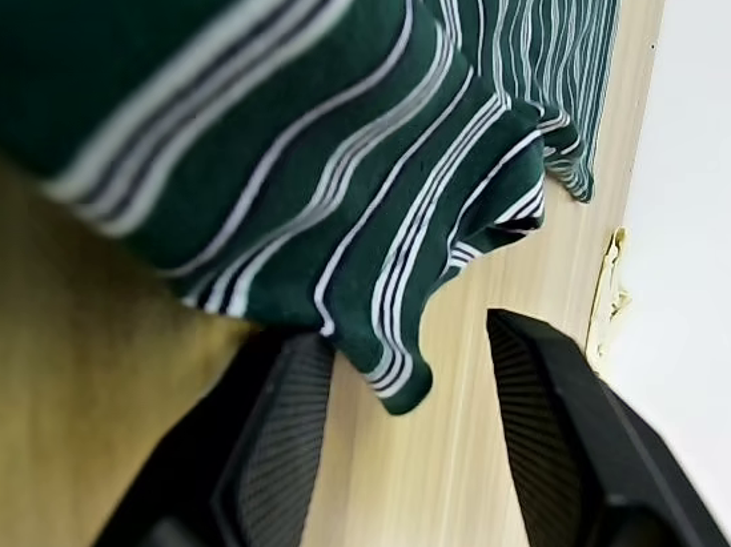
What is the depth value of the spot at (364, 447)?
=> It's about 132 mm away.
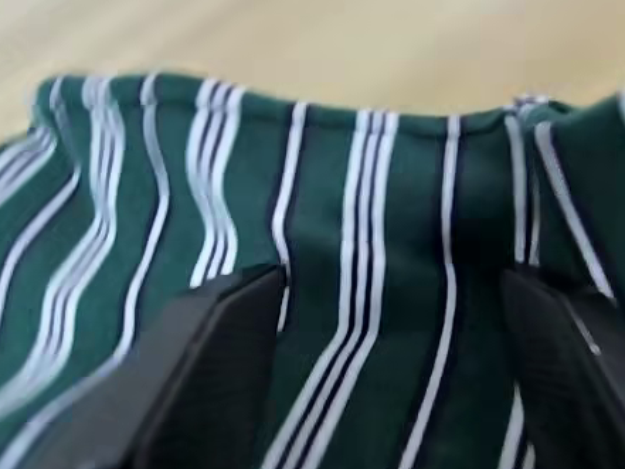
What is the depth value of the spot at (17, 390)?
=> It's about 136 mm away.
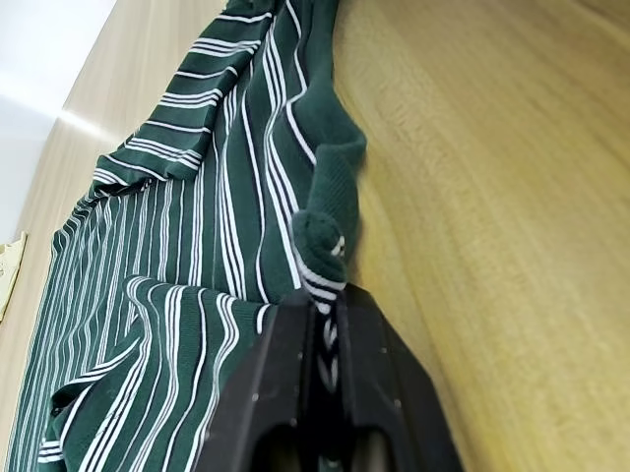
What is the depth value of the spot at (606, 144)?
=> It's about 83 mm away.
